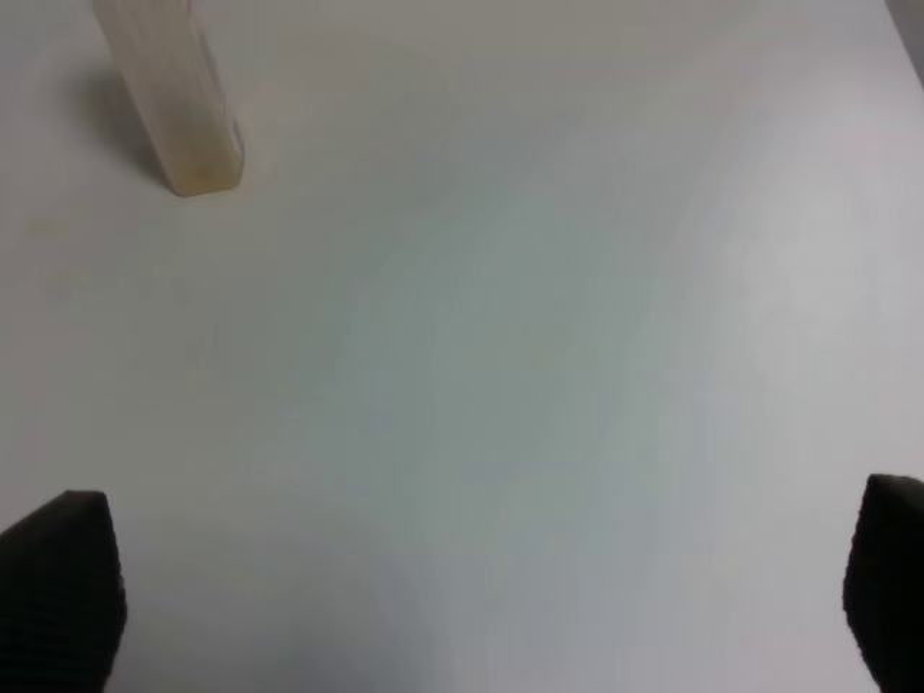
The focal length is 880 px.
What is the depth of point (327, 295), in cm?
44.1
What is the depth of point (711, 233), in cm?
47.3
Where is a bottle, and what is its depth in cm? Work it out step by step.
Pixel: (181, 101)
Edges: (135, 104), (217, 73)
Span in pixels = √((217 - 135)² + (104 - 73)²) = 88 px
True span ≈ 4.1 cm
Distance from the camera = focal length · true span / span in pixels = 880 · 4.1 / 88 = 41.0 cm
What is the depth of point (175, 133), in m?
0.432
